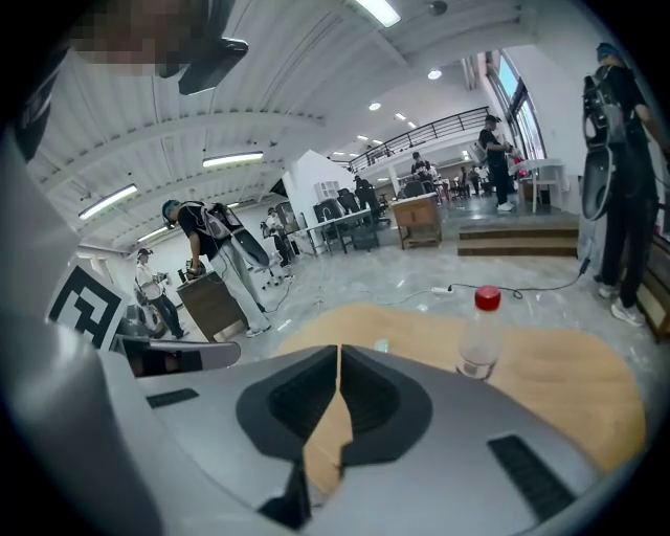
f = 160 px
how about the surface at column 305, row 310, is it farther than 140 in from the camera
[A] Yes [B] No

[B]

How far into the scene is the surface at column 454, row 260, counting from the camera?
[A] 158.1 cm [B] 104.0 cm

[A]

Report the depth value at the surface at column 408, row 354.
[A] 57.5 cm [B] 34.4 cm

[B]

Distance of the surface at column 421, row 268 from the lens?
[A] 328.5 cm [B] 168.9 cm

[B]

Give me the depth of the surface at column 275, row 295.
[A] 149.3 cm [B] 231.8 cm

[B]

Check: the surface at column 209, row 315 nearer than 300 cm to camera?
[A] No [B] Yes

[B]

